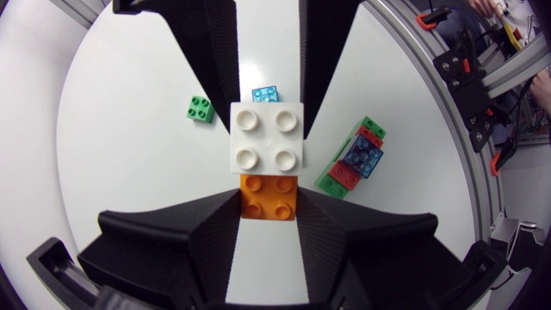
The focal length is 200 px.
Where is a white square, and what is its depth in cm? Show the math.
Position in the image: (267, 123)
Endpoints: (230, 139), (302, 139)
Size in the image = 302 - 230 = 72 px
Physical size ≈ 3.1 cm
Depth = focal length * physical size / size in the image = 200 * 3.1 / 72 = 8.6 cm
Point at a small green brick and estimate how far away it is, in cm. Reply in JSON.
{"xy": [200, 110], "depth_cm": 24.4}
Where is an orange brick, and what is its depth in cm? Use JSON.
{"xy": [269, 190], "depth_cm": 10.1}
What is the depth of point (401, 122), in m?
0.225
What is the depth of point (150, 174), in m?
0.264
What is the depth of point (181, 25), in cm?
6.1
